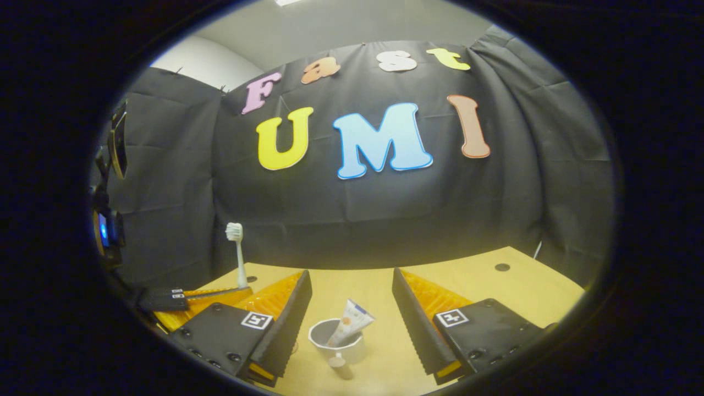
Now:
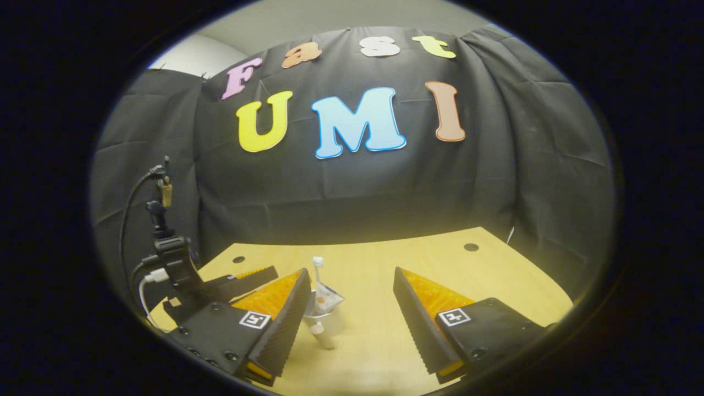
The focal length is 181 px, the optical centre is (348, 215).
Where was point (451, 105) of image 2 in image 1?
[474, 119]
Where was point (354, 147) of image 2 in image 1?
[378, 167]
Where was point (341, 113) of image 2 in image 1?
[364, 130]
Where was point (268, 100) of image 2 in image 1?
[289, 116]
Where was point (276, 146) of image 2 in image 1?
[297, 164]
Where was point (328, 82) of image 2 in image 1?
[349, 98]
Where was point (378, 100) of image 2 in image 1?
[401, 116]
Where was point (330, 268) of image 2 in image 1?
[352, 293]
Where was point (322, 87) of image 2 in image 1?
[343, 104]
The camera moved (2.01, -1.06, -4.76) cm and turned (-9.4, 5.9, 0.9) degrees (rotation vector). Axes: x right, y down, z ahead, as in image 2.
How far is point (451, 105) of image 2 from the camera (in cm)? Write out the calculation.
In image 1: (474, 119)
Lens distortion: too large to triangulate
Depth by eye: about 48.9 cm
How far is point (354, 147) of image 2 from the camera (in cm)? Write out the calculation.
In image 1: (378, 167)
Lens distortion: too large to triangulate
Depth by eye: about 61.5 cm
